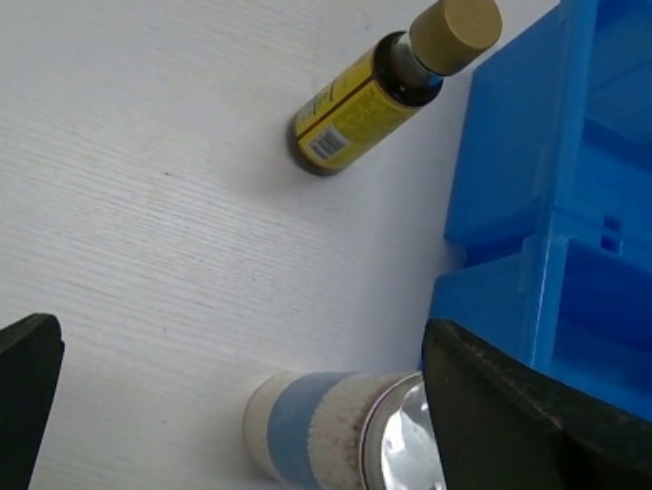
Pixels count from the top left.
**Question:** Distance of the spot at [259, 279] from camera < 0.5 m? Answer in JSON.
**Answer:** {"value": true}

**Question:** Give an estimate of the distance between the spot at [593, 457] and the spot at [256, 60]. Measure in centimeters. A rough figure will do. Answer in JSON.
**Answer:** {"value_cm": 35}

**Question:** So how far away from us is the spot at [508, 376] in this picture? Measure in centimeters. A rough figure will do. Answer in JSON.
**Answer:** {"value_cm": 11}

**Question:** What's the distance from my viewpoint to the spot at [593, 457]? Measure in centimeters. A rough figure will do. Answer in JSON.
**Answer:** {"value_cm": 7}

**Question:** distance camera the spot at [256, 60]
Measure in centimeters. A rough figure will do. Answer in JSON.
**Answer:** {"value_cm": 39}

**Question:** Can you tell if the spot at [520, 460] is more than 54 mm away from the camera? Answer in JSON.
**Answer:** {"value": true}

